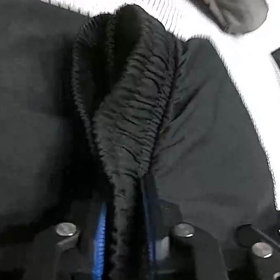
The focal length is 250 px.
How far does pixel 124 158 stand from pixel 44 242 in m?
0.059

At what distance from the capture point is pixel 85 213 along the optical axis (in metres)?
0.089

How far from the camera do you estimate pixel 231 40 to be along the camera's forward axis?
64.4 cm

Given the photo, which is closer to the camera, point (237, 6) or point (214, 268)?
point (214, 268)

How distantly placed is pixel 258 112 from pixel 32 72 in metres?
0.475

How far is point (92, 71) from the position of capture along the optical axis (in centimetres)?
14.9

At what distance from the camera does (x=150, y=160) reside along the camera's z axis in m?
0.129

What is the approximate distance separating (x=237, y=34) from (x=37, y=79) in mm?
782

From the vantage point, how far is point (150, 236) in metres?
0.080

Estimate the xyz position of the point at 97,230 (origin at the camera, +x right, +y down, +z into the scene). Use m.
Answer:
(-0.015, 0.032, 0.084)

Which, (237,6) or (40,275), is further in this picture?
(237,6)

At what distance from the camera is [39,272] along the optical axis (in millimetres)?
60

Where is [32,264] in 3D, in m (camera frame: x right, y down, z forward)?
(-0.030, 0.037, 0.062)

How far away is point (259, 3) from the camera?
585 millimetres

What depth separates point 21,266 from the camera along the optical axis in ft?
0.211

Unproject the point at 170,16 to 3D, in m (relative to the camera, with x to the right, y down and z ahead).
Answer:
(0.054, -0.209, 0.395)

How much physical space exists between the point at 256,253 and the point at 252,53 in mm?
851

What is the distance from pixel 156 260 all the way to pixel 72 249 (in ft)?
0.090

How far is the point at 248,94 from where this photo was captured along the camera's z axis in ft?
1.657
